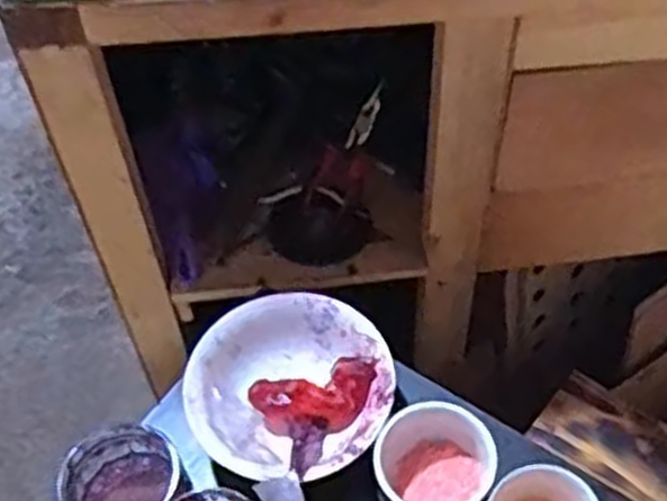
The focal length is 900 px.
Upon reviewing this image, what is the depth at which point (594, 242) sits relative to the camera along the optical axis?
2.860 ft

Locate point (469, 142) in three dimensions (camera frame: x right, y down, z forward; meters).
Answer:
(0.110, -0.086, 0.711)

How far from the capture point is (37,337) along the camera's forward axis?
1.568 metres

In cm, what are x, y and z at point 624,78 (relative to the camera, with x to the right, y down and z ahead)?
(22.2, -13.1, 66.7)

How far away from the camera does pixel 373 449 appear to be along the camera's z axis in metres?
0.644

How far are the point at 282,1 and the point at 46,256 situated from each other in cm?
120.7

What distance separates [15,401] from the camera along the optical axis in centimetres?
150.5

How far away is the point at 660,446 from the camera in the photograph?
803mm

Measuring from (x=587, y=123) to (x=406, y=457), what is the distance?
299mm

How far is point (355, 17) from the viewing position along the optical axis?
24.58 inches

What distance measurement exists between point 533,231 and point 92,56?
41.9 centimetres

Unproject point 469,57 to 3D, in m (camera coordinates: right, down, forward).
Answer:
(0.100, -0.140, 0.648)

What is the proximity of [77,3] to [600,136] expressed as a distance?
0.405m

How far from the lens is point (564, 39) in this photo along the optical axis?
0.638 m

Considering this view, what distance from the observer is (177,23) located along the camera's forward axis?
61.1 cm

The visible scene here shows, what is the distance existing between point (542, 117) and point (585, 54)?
62mm

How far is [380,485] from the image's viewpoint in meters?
0.634

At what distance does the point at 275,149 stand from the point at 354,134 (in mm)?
74
